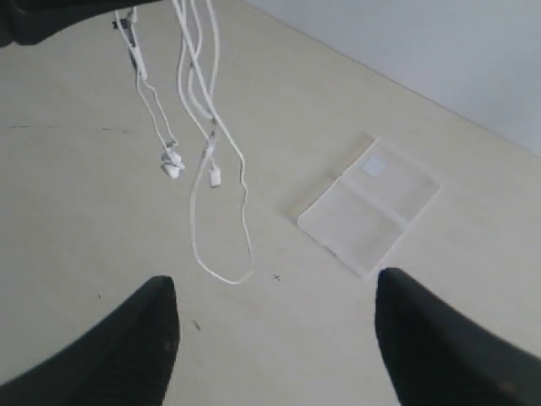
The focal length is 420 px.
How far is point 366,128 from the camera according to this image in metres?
0.634

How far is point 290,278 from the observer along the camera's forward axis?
0.503 metres

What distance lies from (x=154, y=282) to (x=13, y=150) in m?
0.568

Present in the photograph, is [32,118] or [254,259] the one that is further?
[32,118]

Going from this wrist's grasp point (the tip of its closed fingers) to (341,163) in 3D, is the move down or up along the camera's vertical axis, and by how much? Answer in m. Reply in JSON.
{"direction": "up", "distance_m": 0.067}

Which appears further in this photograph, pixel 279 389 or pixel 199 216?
pixel 199 216

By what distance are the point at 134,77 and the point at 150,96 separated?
4.8cm

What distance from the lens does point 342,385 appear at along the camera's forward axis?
0.447 m

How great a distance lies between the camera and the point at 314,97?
0.659 metres

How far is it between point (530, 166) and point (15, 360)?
704 millimetres

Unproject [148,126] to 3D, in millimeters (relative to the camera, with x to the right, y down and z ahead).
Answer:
(-177, -88, 609)

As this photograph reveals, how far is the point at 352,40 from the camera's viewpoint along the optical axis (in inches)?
26.28

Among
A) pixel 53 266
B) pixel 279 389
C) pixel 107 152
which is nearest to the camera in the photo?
pixel 279 389

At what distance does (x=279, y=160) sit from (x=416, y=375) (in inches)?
19.90

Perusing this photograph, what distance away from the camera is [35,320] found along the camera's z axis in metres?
0.463

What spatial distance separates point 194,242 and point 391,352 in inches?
17.01

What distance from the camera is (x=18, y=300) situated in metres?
0.474

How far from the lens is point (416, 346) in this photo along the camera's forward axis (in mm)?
92

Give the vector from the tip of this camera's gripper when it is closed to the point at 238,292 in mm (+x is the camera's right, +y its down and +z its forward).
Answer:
(-38, 90, 371)

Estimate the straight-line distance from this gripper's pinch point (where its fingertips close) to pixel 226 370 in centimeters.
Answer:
36.8

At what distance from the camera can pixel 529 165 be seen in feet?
2.020

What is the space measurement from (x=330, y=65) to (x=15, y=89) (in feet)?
1.606

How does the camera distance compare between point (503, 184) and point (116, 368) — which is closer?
point (116, 368)

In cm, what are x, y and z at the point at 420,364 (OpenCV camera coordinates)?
(3.2, 3.8, 9.0)

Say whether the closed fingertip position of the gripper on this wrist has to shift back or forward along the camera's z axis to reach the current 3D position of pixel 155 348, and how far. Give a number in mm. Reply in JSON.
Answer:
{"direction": "back", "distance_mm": 20}

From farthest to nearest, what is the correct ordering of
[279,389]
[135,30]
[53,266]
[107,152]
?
[135,30]
[107,152]
[53,266]
[279,389]

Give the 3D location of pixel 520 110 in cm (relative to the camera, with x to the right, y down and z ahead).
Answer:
(33.9, -10.4, 57.0)
